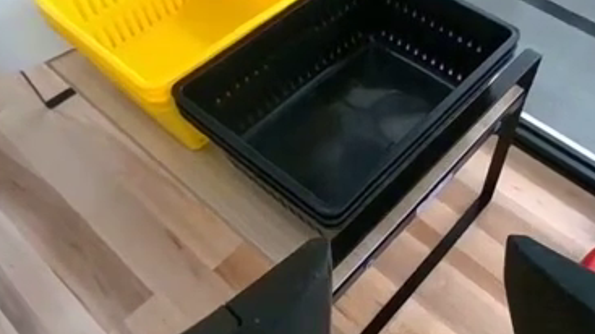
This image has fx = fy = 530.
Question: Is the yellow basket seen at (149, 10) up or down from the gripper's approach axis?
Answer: Up.

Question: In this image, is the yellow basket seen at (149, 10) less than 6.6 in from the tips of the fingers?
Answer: No.

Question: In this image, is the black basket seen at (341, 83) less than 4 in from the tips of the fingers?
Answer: No.

